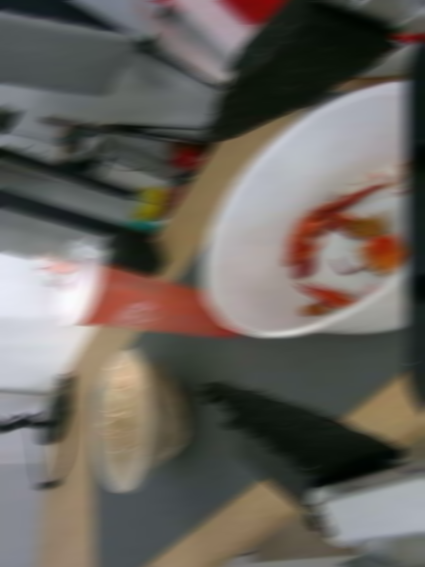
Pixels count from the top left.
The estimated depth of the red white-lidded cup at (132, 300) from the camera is 347 millimeters.
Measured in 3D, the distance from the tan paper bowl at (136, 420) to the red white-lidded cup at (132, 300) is 251 millimeters.
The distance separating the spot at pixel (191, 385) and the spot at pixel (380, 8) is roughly 465 millimeters.
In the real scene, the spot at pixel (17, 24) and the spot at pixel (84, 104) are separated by 1102 millimeters, point to point.
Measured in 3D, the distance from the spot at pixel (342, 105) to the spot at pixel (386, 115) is 32 millimeters.
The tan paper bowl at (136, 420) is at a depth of 486 millimeters.
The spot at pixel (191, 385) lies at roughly 471 millimeters from the camera.
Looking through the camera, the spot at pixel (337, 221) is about 336 millimeters away.
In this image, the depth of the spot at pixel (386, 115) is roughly 259 millimeters.
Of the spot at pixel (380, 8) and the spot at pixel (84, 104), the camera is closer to the spot at pixel (380, 8).
